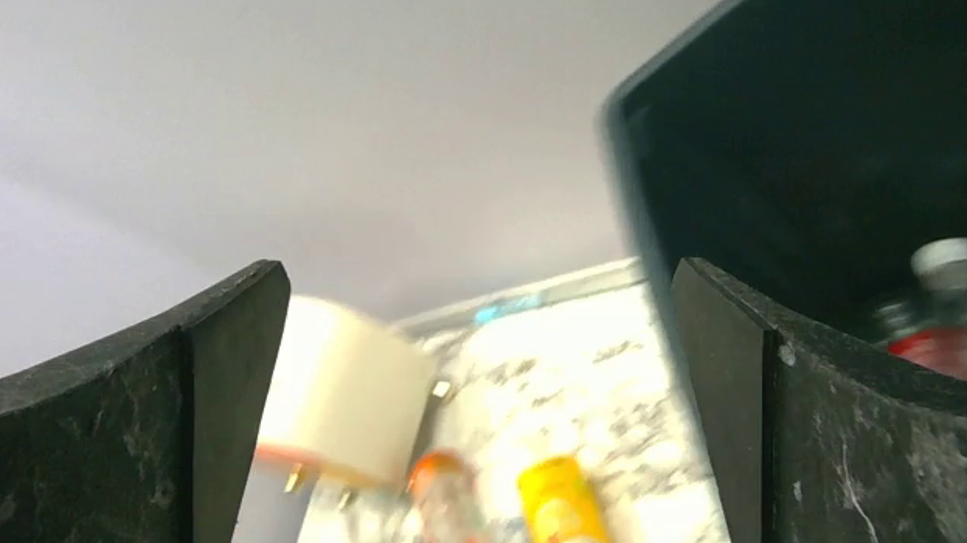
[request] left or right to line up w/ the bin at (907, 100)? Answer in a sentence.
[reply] That's right.
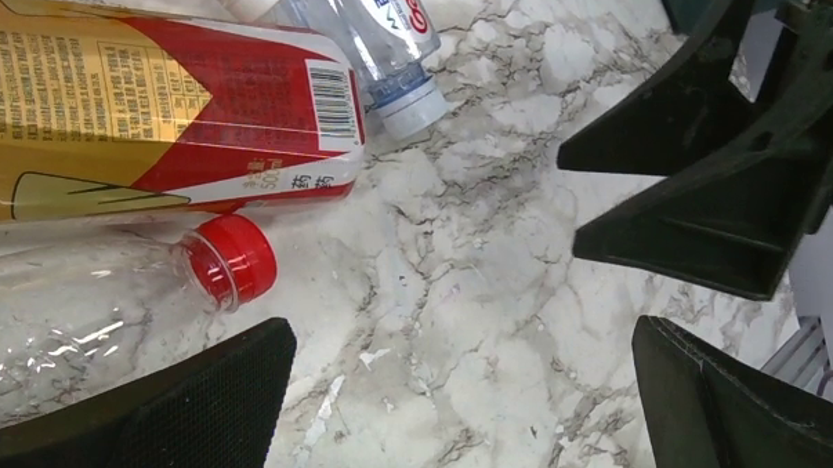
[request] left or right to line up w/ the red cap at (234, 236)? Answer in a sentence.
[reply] That's left.
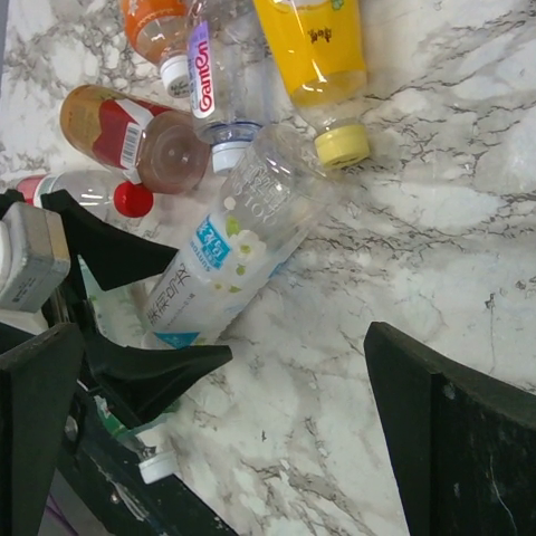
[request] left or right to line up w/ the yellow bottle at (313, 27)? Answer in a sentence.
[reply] That's right.
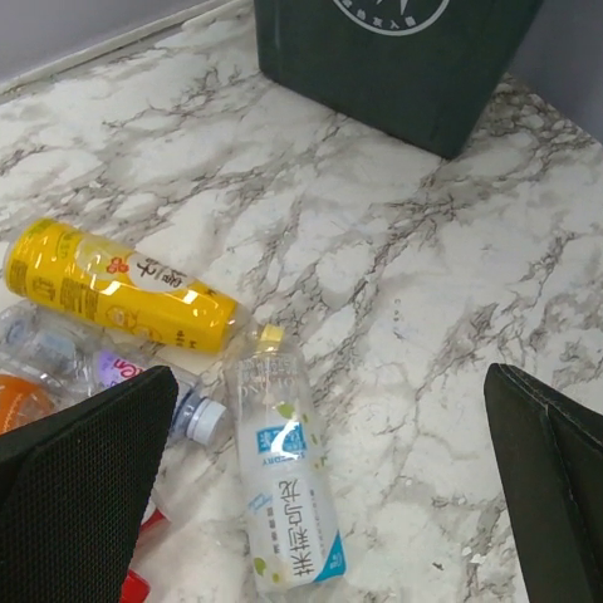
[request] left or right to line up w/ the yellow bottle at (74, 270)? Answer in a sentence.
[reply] That's left.
